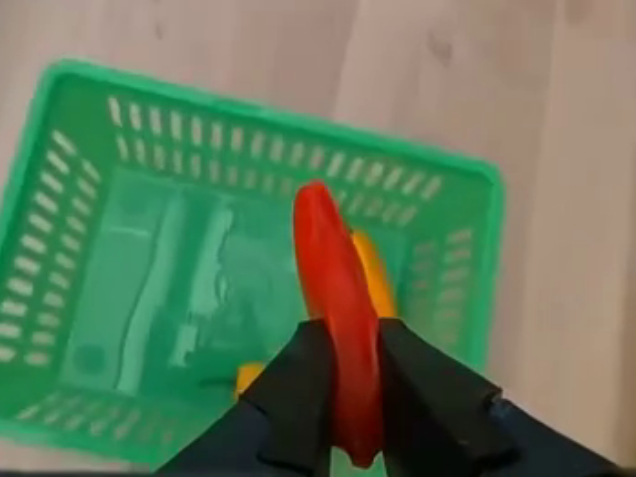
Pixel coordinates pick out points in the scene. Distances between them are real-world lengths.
Question: The spot at (418,221) is how far from the spot at (62,432)?
Answer: 5.7 inches

Question: which of the spot at (42,88) and the spot at (250,405) does the camera see from farther away
Answer: the spot at (42,88)

Question: Please tell me whether the spot at (128,246) or the spot at (509,436) is farther from the camera.
Answer: the spot at (128,246)

Question: Say the depth of the spot at (152,217).
Answer: 9.0 inches

Question: How far does the spot at (42,88) sit from the spot at (509,436)?
Answer: 6.6 inches

Question: Find the distance between the spot at (418,221) and the camera.
Answer: 9.1 inches

Question: What distance separates the spot at (62,432) from the camera?
Answer: 6.2 inches

Question: What distance separates the spot at (152,217) from the spot at (250,405)?
Answer: 6.7 inches

